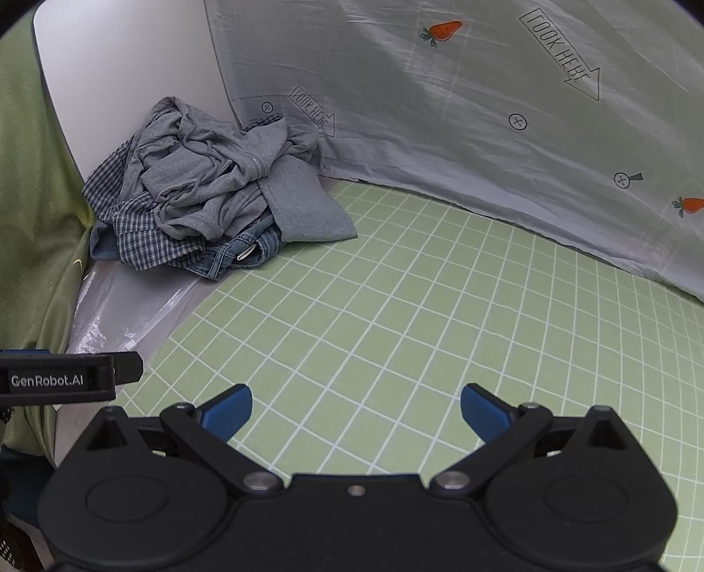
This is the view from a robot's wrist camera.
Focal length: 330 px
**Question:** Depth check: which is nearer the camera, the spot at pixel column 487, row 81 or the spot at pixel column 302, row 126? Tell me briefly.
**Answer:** That would be the spot at pixel column 487, row 81.

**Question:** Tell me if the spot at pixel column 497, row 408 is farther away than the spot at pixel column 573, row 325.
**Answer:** no

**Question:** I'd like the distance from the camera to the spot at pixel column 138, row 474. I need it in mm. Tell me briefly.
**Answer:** Its depth is about 48 mm.

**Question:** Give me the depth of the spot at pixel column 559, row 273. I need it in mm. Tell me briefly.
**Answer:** Its depth is about 416 mm.

